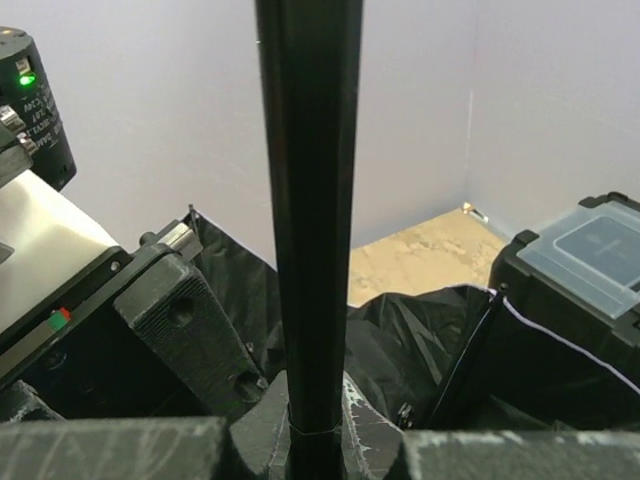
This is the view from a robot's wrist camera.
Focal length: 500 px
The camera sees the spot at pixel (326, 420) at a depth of 8 centimeters.
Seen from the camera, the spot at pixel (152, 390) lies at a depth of 14 centimeters.
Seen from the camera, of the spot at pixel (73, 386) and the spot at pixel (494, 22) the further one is the spot at pixel (494, 22).
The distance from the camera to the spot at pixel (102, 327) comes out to 13 centimeters.
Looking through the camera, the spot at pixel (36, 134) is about 17 centimeters away.
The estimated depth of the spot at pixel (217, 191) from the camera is 69 centimeters.
